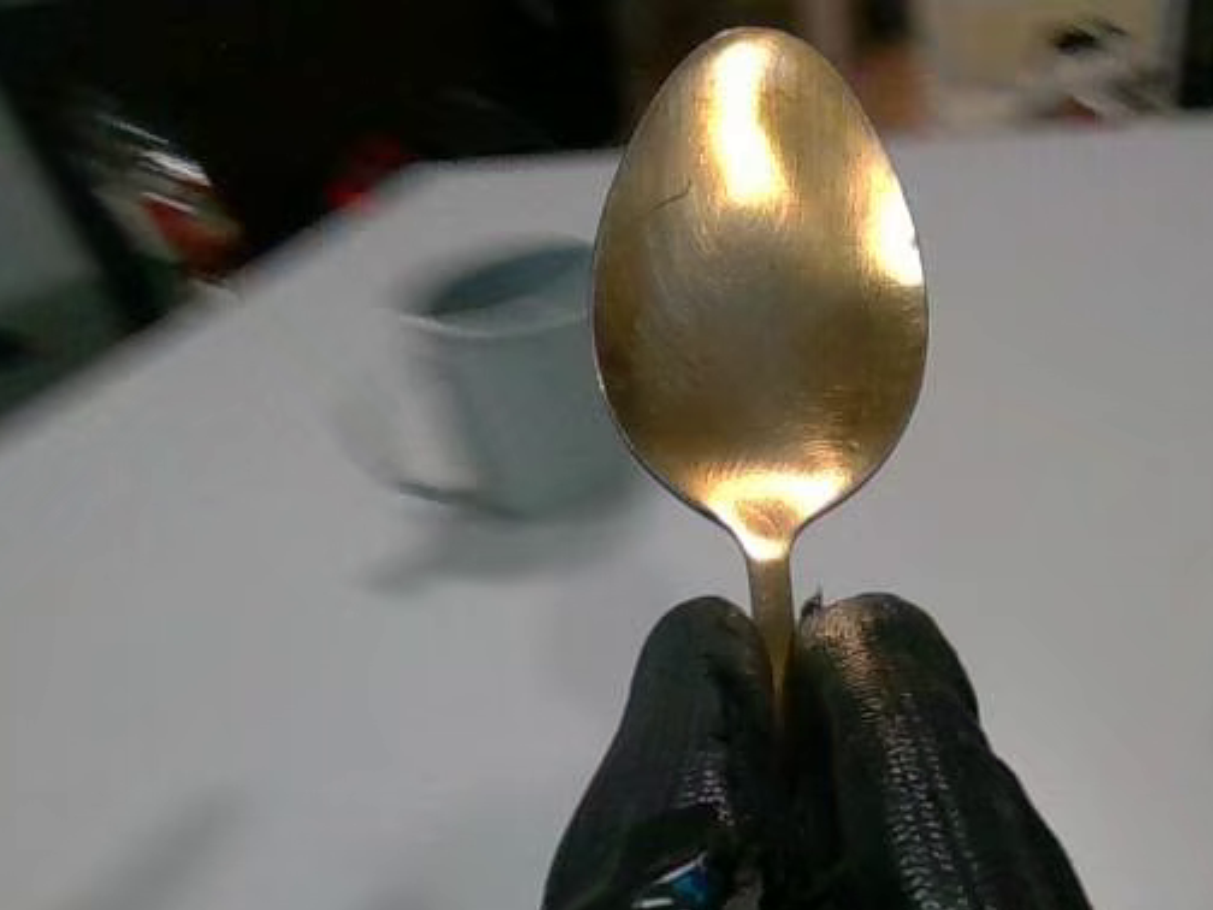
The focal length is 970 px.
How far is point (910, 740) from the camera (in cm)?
7.0
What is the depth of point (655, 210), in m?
0.120
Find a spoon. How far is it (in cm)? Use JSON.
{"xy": [759, 314], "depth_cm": 11.9}
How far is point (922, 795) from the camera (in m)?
0.065
